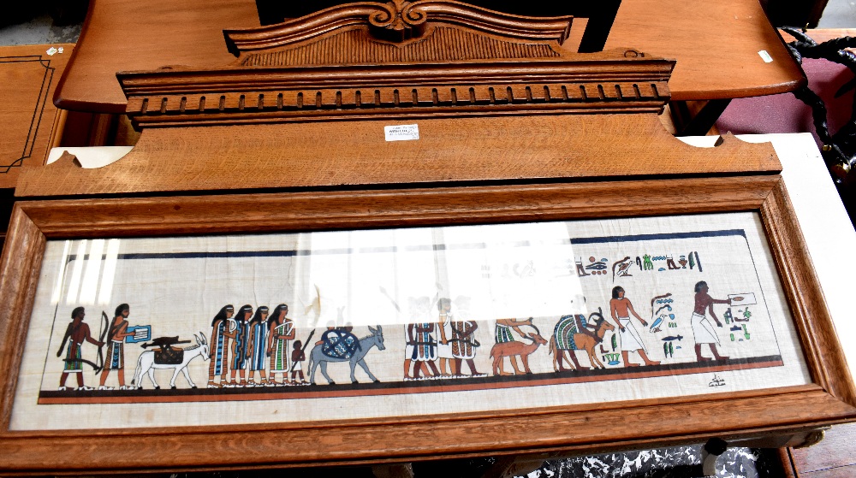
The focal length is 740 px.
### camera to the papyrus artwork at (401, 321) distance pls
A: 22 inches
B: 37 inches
B

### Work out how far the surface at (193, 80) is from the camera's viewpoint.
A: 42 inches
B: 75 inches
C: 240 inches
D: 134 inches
A

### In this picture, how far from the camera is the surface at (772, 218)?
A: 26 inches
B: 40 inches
B

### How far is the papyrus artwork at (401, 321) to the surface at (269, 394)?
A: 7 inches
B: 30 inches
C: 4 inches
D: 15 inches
A

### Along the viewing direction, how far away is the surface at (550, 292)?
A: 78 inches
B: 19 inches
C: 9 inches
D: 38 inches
D

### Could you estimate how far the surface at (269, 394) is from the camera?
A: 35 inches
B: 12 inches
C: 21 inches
A

